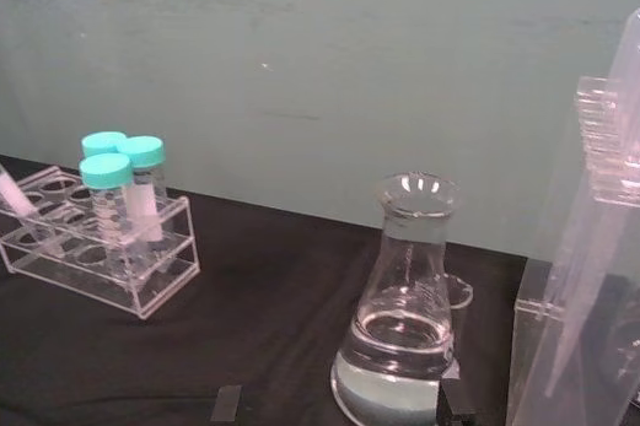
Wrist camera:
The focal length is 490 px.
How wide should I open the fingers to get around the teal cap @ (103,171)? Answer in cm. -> I'd put it at 3.3 cm.
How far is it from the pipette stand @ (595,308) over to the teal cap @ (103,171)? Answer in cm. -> My estimate is 31.0 cm.
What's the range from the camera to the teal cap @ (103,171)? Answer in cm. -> Approximately 33.5 cm.
